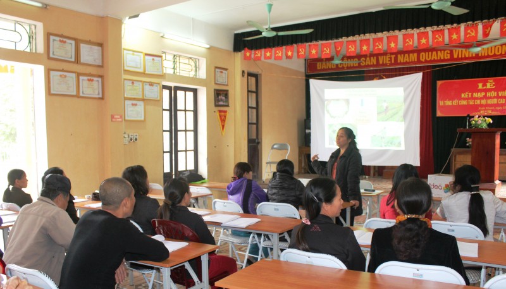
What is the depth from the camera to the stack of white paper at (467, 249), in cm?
224.4
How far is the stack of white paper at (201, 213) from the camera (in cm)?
355.8
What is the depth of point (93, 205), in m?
4.115
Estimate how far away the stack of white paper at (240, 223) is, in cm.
308.0
